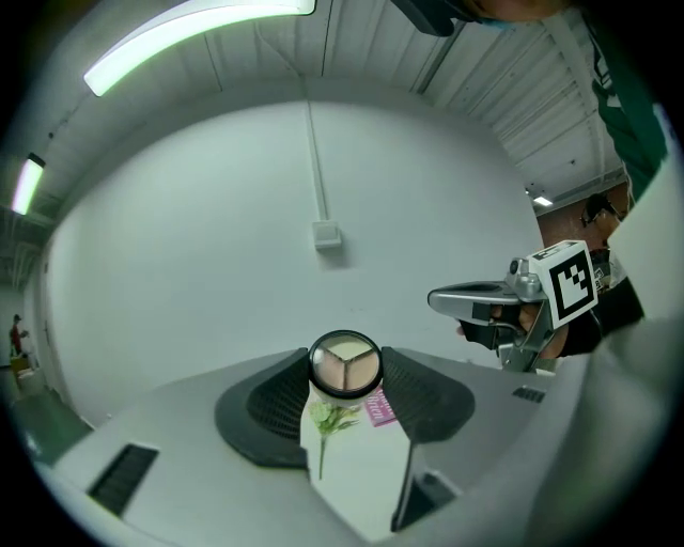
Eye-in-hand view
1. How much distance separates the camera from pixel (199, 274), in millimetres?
459 mm
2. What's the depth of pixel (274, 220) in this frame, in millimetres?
519 mm
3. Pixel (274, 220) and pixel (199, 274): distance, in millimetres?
333 mm
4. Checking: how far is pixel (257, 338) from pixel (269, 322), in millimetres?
72 mm
